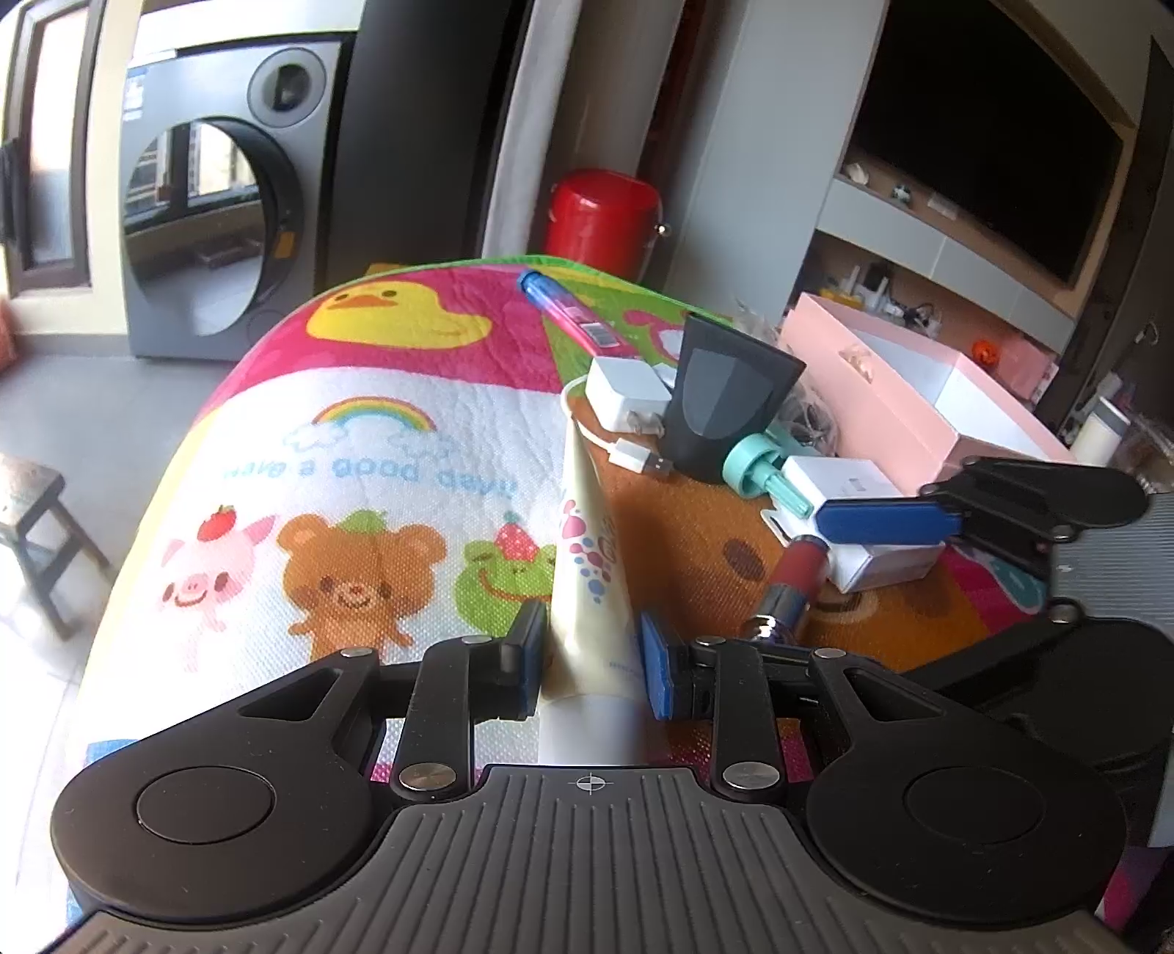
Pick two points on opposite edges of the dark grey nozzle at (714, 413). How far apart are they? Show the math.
Actual span ≈ 7.3 cm
Edge pixels: (688, 475), (748, 335)
Span in the image = √((748 − 688)² + (475 − 335)²) = 152 px
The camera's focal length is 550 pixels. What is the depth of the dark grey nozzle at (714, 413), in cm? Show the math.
Distance from the camera = focal length × actual span ÷ span in the image = 550 × 7.3 ÷ 152 = 26.4 cm
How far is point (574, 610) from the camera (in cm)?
13.7
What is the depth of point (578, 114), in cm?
120.0
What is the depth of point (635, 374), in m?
0.29
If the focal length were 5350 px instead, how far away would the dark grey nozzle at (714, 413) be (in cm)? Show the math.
Distance from the camera = focal length × actual span ÷ span in the image = 5350 × 7.3 ÷ 152 = 256.9 cm
